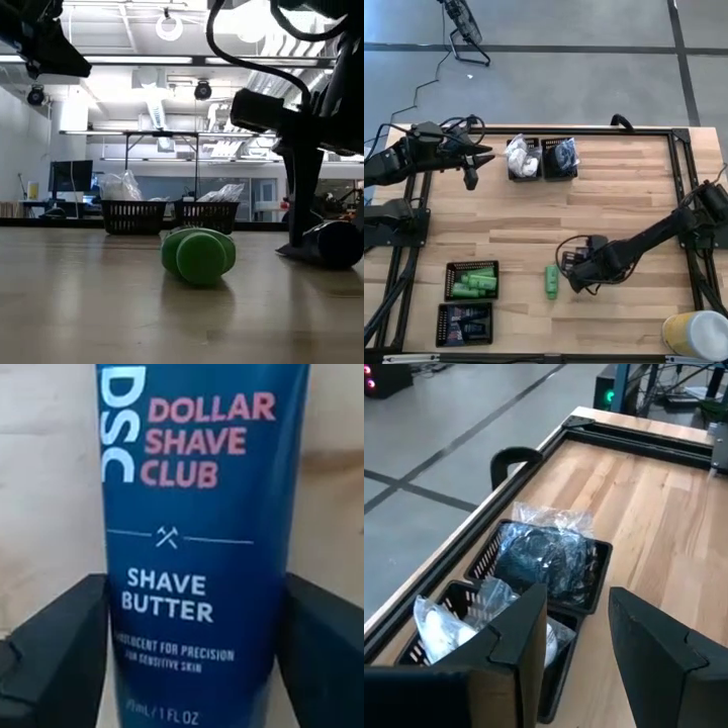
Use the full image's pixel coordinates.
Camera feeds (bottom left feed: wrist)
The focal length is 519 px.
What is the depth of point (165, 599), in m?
0.096
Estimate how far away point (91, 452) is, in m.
0.119
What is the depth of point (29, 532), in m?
0.128
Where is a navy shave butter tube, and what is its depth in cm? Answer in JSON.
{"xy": [198, 501], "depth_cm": 9.1}
